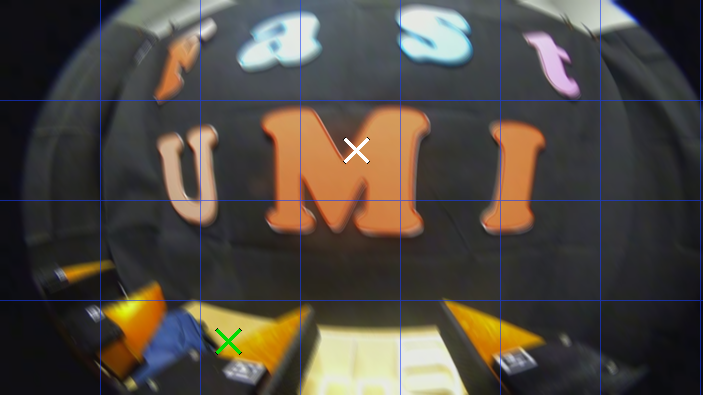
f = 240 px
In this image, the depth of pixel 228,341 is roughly 51.7 centimeters.
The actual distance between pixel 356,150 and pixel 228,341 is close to 70.1 centimeters.
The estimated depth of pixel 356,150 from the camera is 49.1 centimeters.
